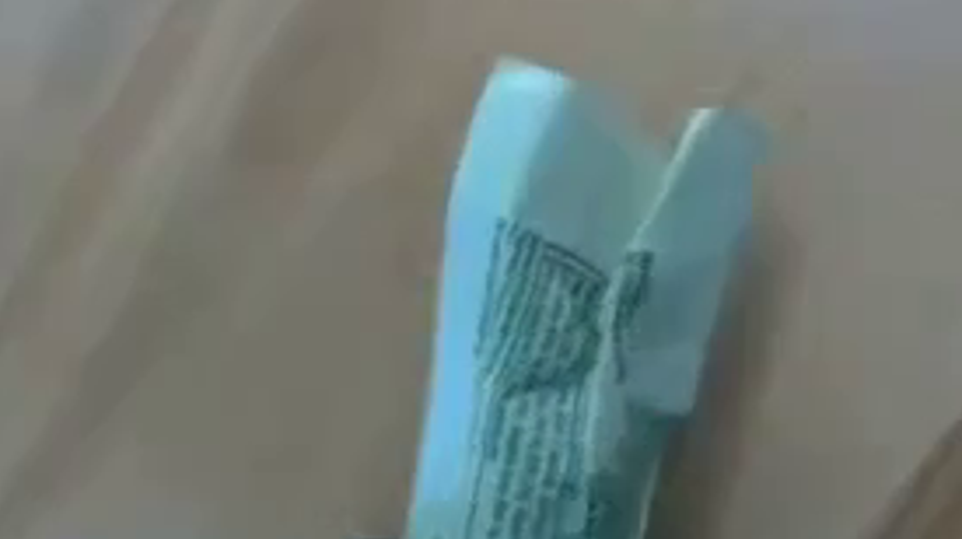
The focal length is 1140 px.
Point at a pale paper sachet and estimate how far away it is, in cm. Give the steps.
Position in the image: (599, 215)
Edges: (433, 388), (665, 440)
Size in pixels = sqrt((665 - 433)**2 + (440 - 388)**2) = 238 px
True size ~ 2.1 cm
Depth = focal length * true size / size in pixels = 1140 * 2.1 / 238 = 10.1 cm
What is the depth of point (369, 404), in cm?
10.5
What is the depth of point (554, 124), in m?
0.094
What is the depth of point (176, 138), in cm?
10.1
